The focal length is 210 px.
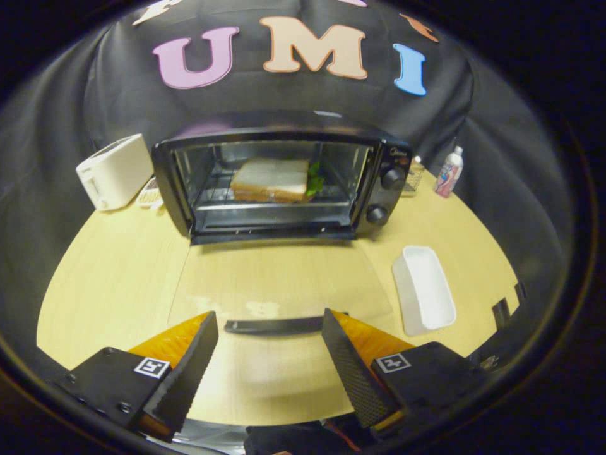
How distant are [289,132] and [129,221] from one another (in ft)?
1.265

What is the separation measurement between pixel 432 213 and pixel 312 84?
57.4 centimetres

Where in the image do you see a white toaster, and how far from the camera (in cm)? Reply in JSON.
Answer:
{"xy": [114, 172], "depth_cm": 30.9}

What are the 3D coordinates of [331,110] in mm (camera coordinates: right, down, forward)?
(115, -467, 610)

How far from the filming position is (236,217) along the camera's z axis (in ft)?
0.989

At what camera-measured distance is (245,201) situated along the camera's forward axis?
291 mm

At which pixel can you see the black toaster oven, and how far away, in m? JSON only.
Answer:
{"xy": [284, 135], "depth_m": 0.209}

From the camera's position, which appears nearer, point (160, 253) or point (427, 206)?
point (160, 253)

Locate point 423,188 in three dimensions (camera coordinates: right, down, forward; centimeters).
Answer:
(38.1, -14.3, 55.9)

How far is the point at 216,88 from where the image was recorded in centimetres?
48.4

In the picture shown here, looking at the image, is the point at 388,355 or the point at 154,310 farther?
the point at 154,310

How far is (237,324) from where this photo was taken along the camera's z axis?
205mm

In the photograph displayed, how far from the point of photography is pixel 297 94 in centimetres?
55.0

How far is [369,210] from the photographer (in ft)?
0.981

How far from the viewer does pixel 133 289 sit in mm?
215

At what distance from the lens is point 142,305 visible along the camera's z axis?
0.655 ft

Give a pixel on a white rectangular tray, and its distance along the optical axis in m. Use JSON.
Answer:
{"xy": [423, 291], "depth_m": 0.245}

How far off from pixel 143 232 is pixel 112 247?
0.080m

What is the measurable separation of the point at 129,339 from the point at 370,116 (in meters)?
0.935

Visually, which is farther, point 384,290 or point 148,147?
point 148,147

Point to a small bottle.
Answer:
(449,172)
